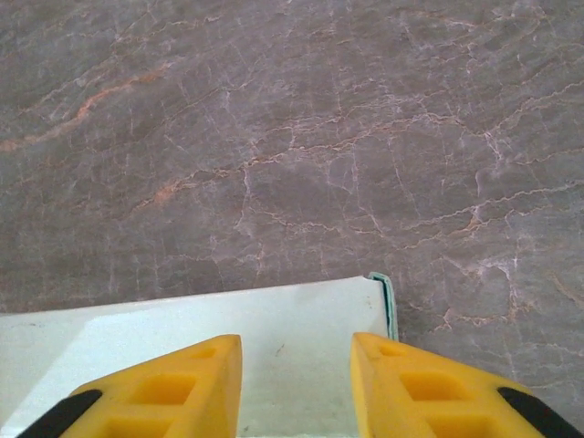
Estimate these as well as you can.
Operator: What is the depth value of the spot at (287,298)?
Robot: 102 millimetres
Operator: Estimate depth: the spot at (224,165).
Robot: 239 millimetres
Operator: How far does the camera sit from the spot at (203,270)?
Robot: 225 millimetres
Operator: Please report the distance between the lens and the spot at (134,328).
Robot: 111 millimetres
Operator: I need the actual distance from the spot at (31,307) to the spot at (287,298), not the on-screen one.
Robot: 244 millimetres
